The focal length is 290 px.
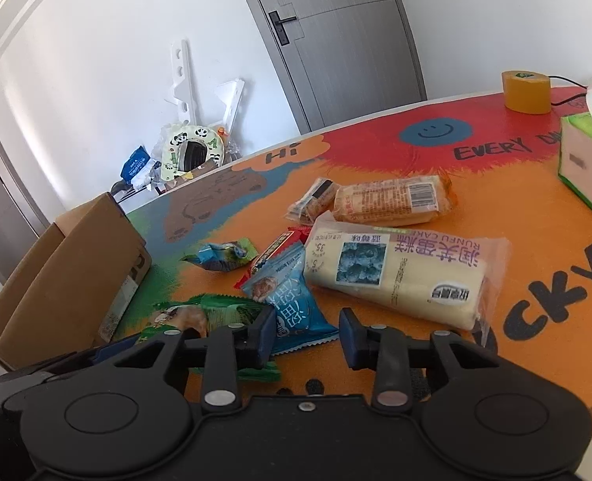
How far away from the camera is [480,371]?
58mm

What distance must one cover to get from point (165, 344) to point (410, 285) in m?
0.116

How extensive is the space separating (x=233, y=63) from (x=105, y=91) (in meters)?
0.942

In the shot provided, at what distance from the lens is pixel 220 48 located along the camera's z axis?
4.692 feet

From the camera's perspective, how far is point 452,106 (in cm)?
35.8

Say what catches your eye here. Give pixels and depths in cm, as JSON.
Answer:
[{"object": "long white cake loaf", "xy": [397, 275], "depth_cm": 14.7}, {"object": "orange biscuit pack", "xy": [393, 201], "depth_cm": 20.1}, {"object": "blue snack packet", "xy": [289, 299], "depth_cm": 14.4}]

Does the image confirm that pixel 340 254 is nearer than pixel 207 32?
Yes

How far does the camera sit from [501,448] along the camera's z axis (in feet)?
0.108

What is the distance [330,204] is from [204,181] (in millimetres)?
277

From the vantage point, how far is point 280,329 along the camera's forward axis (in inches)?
5.74

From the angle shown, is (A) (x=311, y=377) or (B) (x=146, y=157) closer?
(A) (x=311, y=377)

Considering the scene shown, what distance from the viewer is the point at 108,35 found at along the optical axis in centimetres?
126.9

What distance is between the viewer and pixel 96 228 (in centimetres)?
23.2

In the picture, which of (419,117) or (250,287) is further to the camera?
(419,117)

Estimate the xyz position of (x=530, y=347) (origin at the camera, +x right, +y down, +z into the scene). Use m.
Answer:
(0.118, 0.055, 0.106)

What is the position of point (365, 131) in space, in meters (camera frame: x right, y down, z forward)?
(0.095, -0.150, 0.377)

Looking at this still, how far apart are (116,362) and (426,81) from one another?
6.357ft

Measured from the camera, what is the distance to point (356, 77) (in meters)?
1.558
